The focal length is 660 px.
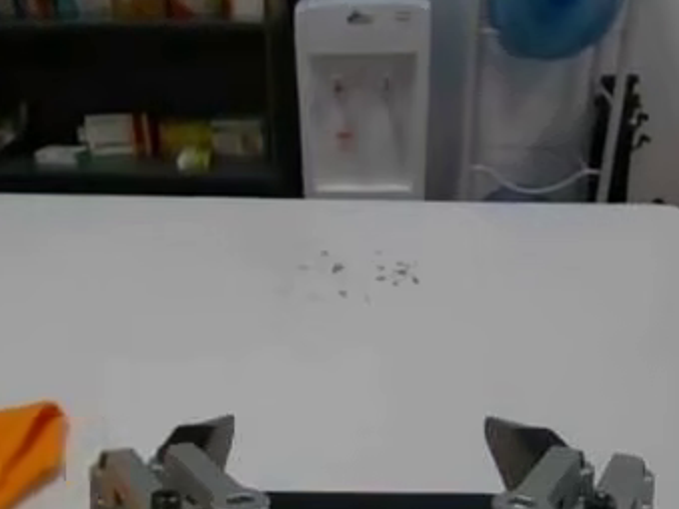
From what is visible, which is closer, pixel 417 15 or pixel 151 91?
pixel 417 15

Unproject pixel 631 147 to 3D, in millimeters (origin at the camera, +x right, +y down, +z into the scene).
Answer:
(782, -286, 1770)

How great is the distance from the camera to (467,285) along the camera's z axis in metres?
0.536

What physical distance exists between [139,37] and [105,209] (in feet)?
4.289

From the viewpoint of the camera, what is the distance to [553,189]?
5.814 feet

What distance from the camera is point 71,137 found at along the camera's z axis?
6.565ft

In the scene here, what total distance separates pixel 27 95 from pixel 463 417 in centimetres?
194.8

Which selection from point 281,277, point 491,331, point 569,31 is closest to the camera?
point 491,331

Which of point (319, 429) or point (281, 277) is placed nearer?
point (319, 429)

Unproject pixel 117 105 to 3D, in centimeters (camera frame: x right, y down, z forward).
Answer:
(-65.7, -43.9, 193.8)

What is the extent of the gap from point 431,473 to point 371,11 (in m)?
1.245

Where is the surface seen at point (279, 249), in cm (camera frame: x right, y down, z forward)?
(-5.6, -0.4, 60.6)

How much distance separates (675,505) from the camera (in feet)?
1.099

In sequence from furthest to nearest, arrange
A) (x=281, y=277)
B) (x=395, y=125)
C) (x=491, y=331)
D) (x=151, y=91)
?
(x=151, y=91), (x=395, y=125), (x=281, y=277), (x=491, y=331)

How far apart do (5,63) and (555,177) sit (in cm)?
164.5

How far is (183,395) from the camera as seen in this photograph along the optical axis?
1.390 feet

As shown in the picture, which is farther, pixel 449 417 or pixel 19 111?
pixel 19 111

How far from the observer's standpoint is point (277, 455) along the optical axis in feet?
1.226

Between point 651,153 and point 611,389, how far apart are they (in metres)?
1.651

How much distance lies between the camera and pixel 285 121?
1844 mm

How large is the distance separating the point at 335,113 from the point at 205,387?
1.197 metres

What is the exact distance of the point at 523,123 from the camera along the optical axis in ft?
6.143

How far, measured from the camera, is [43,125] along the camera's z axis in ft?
6.545
